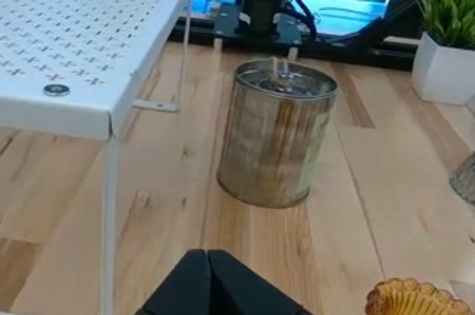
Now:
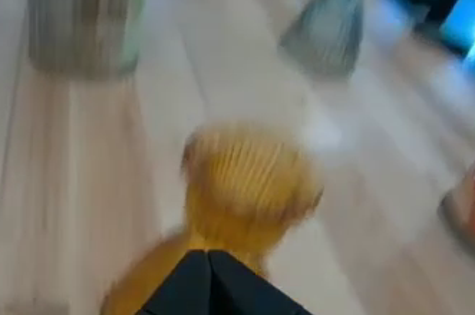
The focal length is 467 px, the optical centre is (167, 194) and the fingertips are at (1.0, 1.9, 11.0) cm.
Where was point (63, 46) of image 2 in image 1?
[249, 179]
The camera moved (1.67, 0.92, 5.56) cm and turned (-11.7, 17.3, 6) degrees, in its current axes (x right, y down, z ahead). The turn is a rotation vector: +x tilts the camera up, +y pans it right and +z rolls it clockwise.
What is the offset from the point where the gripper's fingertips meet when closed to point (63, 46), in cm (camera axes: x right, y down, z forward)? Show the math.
Same point in image 1: (249, 179)
Lens distortion: small
Corrected for the turn = (249, 179) rotated by (11.7, -17.3, -6) degrees = (100, 80)
Disparity in x = 100 - 63 = 37 px
Pixels from centre = 100 - 167 = -67 px
Depth = (focal length * move right - pixels from centre * move ahead) / disparity = (467 * 1.67 - (-67) * 5.56) / 37 = (779.89 - (-372.52)) / 37 = 1152.41 / 37 = 31.1 cm
Right of the camera = (x - centre x) * depth / focal length = (63 - 167) * 31.1 / 467 = -6.9 cm
Down from the camera = (y - centre y) * depth / focal length = (46 - 194) * 31.1 / 467 = -9.9 cm
Offset = (right, down, depth) - fingertips = (-6.9, -9.9, 31.1) - (1.0, 1.9, 11.0) = (-7.9, -11.8, 20.1) cm
Between the fingers? no
